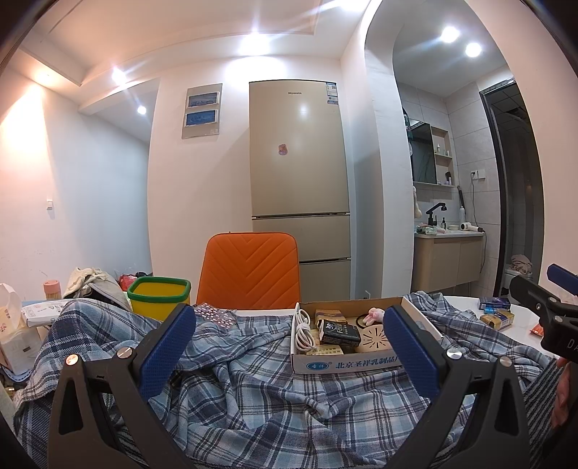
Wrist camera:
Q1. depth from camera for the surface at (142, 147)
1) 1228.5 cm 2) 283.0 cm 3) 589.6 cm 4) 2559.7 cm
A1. 2

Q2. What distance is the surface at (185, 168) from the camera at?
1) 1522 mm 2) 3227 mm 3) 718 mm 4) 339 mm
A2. 1

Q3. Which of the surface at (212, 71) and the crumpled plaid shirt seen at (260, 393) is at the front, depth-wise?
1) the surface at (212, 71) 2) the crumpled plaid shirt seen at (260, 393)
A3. 2

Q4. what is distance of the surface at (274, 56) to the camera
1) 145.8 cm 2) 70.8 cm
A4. 1

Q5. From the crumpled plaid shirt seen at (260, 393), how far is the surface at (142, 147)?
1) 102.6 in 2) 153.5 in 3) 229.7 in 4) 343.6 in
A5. 2

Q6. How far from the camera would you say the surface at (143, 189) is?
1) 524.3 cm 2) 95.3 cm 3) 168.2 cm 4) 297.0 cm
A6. 4

